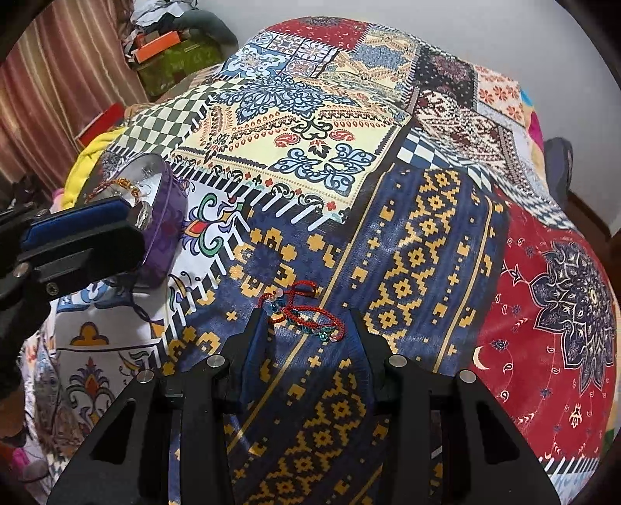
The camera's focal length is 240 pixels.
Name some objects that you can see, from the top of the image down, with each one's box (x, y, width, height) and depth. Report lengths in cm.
1. purple box: [94, 153, 93, 135], 12.7 cm
2. red braided bracelet: [257, 280, 87, 61], 12.7 cm

